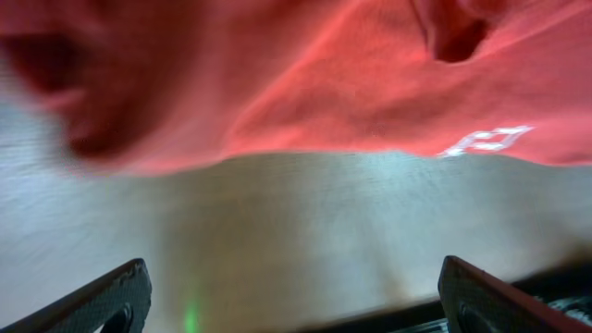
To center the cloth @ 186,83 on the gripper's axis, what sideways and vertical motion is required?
Go 3.9 centimetres left and 5.2 centimetres up.
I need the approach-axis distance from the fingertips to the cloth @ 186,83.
Looks like 3.8 centimetres.
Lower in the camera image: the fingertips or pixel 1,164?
The fingertips are lower in the camera image.
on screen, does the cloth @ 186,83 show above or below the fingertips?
In the shot, the cloth @ 186,83 is above the fingertips.
